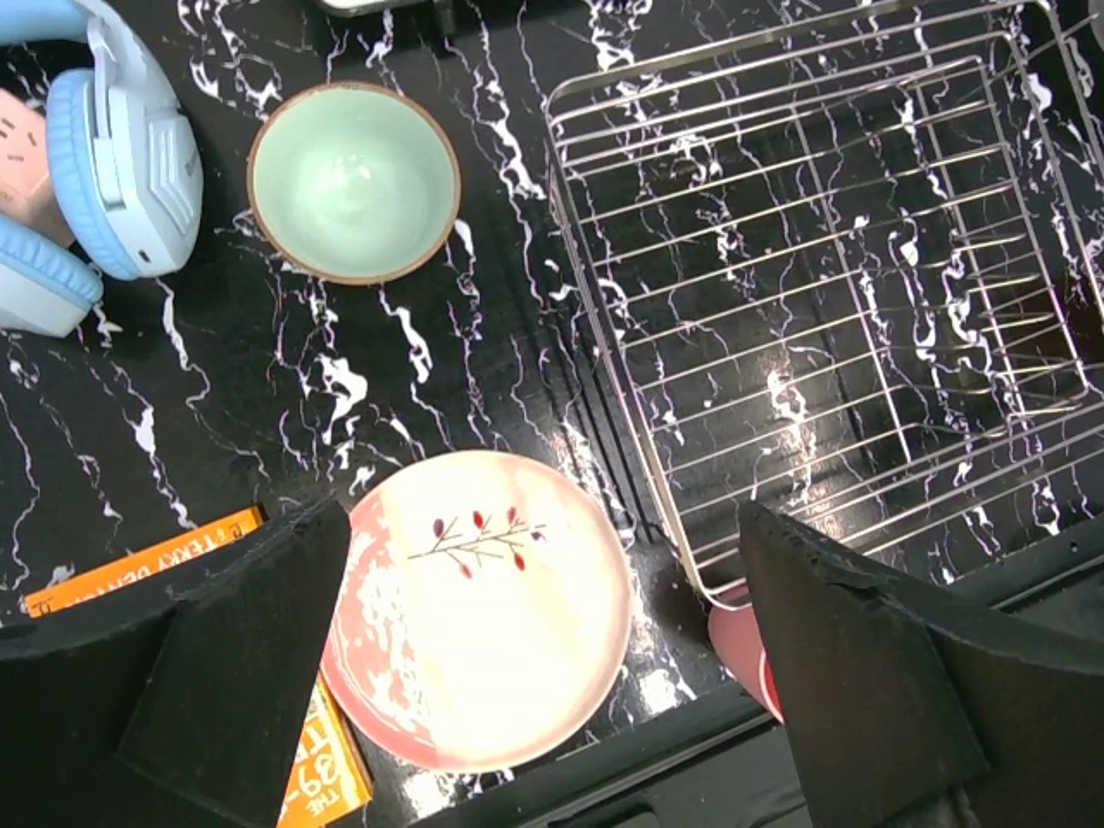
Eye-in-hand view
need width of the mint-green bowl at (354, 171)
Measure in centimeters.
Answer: roughly 12 cm
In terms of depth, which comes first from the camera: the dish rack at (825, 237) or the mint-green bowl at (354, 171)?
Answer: It looks like the mint-green bowl is nearer.
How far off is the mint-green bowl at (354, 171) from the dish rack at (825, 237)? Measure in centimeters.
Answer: That's roughly 35 cm.
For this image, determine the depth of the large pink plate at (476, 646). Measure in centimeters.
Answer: The depth is 45 cm.
